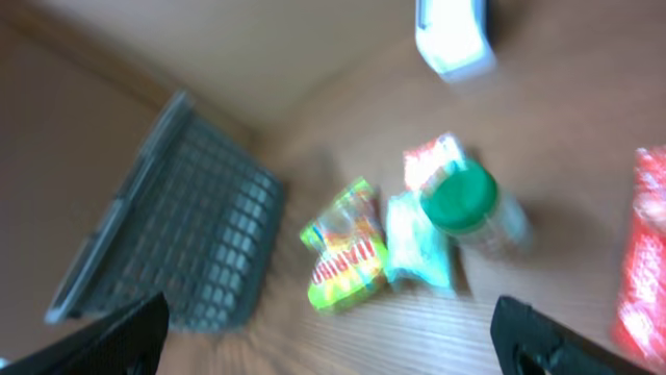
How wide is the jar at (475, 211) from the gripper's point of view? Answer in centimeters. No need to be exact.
Best guess: 6 cm.
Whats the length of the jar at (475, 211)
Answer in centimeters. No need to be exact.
My estimate is 10 cm.
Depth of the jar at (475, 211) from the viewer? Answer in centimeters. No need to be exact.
The camera is 28 cm from the jar at (475, 211).
